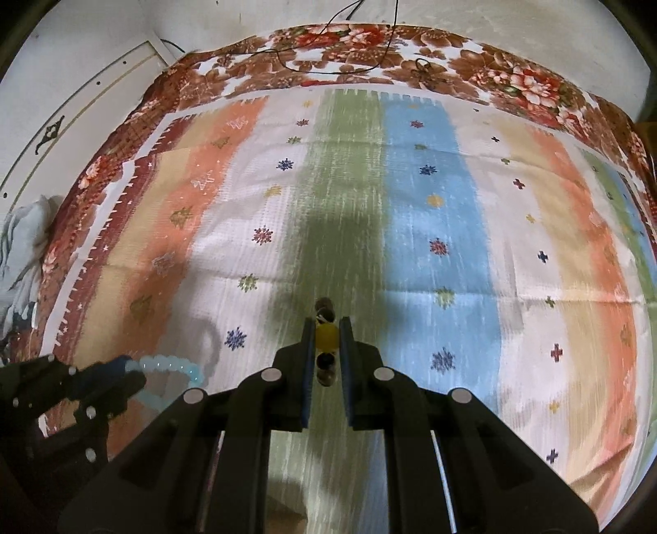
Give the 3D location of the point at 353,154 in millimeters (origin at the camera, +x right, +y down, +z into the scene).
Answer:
(34, -152, 320)

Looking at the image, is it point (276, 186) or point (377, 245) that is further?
point (276, 186)

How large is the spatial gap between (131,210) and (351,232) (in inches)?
14.67

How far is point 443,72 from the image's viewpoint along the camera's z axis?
451 mm

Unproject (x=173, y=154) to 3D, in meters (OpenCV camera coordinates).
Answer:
(-0.289, -0.207, 0.370)

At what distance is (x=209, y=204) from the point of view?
302 millimetres

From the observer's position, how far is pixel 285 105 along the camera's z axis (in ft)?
1.324

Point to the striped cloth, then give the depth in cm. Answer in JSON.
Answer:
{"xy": [431, 230], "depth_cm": 25.4}

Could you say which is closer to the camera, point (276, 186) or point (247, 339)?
point (247, 339)

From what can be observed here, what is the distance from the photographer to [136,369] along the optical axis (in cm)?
11.6

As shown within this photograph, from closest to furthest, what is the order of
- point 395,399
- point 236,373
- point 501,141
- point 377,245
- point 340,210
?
point 395,399 → point 236,373 → point 377,245 → point 340,210 → point 501,141

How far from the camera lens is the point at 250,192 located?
303mm

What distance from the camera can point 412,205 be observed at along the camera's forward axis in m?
0.271

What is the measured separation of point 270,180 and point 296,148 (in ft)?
0.231

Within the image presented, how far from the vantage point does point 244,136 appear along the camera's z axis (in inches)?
14.48

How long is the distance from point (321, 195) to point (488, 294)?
21.4 centimetres

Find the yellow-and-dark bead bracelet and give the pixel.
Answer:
(326, 335)

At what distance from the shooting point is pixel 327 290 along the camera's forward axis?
235 mm
